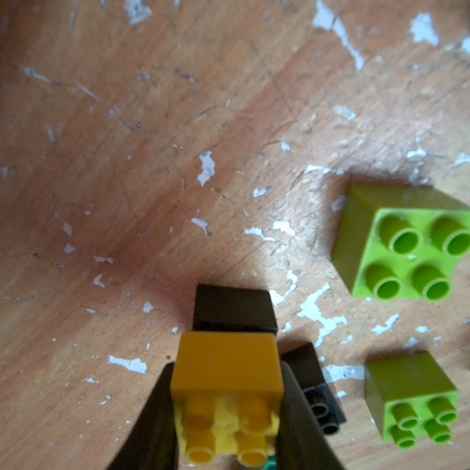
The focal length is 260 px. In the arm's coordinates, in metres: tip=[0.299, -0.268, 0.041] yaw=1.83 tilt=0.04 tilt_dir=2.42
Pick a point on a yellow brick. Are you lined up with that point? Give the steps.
Yellow brick: at (227, 366)
Going straight down, the gripper lands at: (224, 376)
Error right in the picture ≈ 0.001 m
Error up in the picture ≈ 0.018 m
Picture right, in the arm's axes = (cos(yaw), sin(yaw)) = (cos(1.83), sin(1.83)) = (-0.256, 0.967)
Picture up, in the arm's axes = (-sin(yaw), cos(yaw)) = (-0.967, -0.256)
Move = error right · picture right + error up · picture up = 0.001 · (-0.256, 0.967) + 0.018 · (-0.967, -0.256) = (-0.018, -0.004) m
Target = tip + move = (0.299, -0.268) + (-0.018, -0.004) = (0.281, -0.272) m
Distance to move = √((-0.018)² + (-0.004)²) = 0.018 m
Lined up (within 0.02 m)? 0.018 < 0.02, so yes
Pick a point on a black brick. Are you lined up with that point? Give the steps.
Black brick: at (232, 310)
Going straight down, the gripper lands at: (224, 376)
Error right in the picture ≈ 0.003 m
Error up in the picture ≈ 0.016 m
Picture right, in the arm's axes = (cos(yaw), sin(yaw)) = (cos(1.83), sin(1.83)) = (-0.256, 0.967)
Picture up, in the arm's axes = (-sin(yaw), cos(yaw)) = (-0.967, -0.256)
Move = error right · picture right + error up · picture up = 0.003 · (-0.256, 0.967) + 0.016 · (-0.967, -0.256) = (-0.016, -0.001) m
Target = tip + move = (0.299, -0.268) + (-0.016, -0.001) = (0.283, -0.269) m
Distance to move = √((-0.016)² + (-0.001)²) = 0.016 m
Lined up (within 0.02 m)? 0.016 < 0.02, so yes
